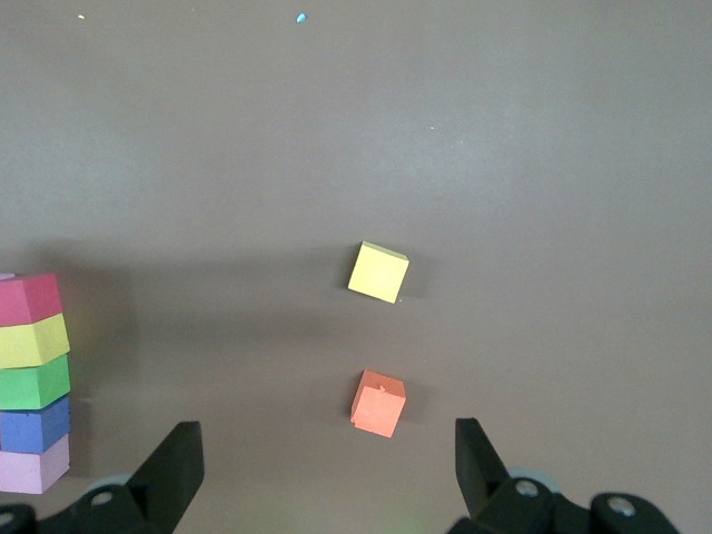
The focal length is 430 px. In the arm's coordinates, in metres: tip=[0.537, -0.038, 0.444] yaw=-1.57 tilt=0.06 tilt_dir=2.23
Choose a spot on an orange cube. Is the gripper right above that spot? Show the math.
Orange cube: at (379, 401)
Going straight down, the gripper lands at: (362, 268)
Gap right in the picture ≈ 0.022 m
Gap up in the picture ≈ -0.179 m
Picture right, in the arm's axes = (cos(yaw), sin(yaw)) = (cos(-1.57), sin(-1.57)) = (0.001, -1.000)
Picture up, in the arm's axes = (-sin(yaw), cos(yaw)) = (1.000, 0.001)
Move = gap right × picture right + gap up × picture up = 0.022 × (0.001, -1.000) + (-0.179) × (1.000, 0.001) = (-0.179, -0.022) m
New position = tip + move = (0.537, -0.038) + (-0.179, -0.022) = (0.358, -0.060) m
Length of the move = √((-0.179)² + (-0.022)²) = 0.180 m
Lined up (within 0.02 m)? 0.180 ≥ 0.02, so no
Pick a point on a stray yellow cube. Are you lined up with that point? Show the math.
Stray yellow cube: at (379, 272)
Going straight down, the gripper lands at: (362, 268)
Gap right in the picture ≈ 0.022 m
Gap up in the picture ≈ -0.004 m
Picture right, in the arm's axes = (cos(yaw), sin(yaw)) = (cos(-1.57), sin(-1.57)) = (0.001, -1.000)
Picture up, in the arm's axes = (-sin(yaw), cos(yaw)) = (1.000, 0.001)
Move = gap right × picture right + gap up × picture up = 0.022 × (0.001, -1.000) + (-0.004) × (1.000, 0.001) = (-0.004, -0.022) m
New position = tip + move = (0.537, -0.038) + (-0.004, -0.022) = (0.533, -0.060) m
Length of the move = √((-0.004)² + (-0.022)²) = 0.022 m
Lined up (within 0.02 m)? 0.022 ≥ 0.02, so no
